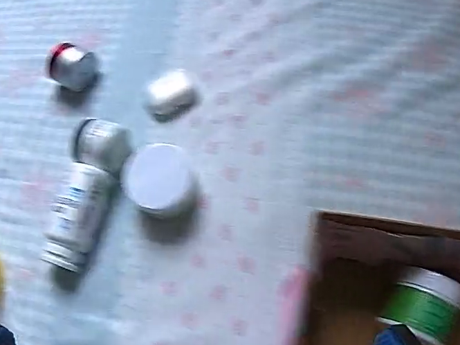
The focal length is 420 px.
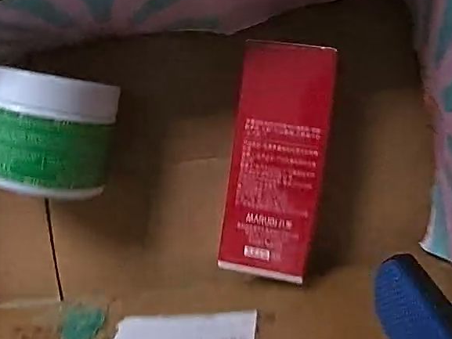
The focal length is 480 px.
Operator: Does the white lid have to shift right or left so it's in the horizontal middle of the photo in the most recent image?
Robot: right
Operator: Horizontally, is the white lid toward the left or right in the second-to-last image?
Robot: left
